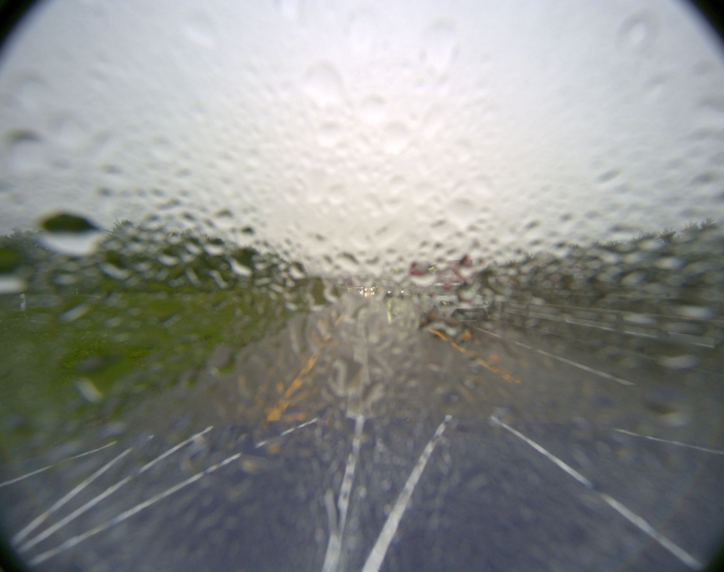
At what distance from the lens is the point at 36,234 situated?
151 ft

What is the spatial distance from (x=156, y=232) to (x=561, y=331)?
5856cm

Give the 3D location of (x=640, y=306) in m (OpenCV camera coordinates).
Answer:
(13.25, 0.85, 12.14)

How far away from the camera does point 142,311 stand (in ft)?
42.5

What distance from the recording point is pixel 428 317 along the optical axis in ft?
34.0

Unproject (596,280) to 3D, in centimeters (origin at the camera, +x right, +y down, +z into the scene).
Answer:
(3736, -132, 4069)

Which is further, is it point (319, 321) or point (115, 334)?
point (319, 321)

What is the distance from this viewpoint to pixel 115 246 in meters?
44.1

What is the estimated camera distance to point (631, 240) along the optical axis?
35.3 m

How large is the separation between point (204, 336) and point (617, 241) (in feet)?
177

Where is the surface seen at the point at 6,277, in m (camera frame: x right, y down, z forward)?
(-61.92, -1.94, 44.15)

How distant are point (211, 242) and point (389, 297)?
4372 centimetres

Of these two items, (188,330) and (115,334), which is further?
(188,330)

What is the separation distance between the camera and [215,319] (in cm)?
1336

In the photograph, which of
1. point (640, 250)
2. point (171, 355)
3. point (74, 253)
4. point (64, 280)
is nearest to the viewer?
point (171, 355)

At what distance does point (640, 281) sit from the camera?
34.7 m

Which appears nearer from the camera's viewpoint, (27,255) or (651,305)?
(651,305)

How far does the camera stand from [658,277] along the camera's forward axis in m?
31.7

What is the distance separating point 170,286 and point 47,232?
29.7m

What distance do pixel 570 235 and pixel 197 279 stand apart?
5435 centimetres

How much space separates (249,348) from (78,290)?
5795cm

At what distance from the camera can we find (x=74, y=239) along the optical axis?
50.3m

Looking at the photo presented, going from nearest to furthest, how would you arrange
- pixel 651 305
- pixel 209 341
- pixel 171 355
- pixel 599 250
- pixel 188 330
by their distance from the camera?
pixel 171 355 → pixel 209 341 → pixel 188 330 → pixel 651 305 → pixel 599 250
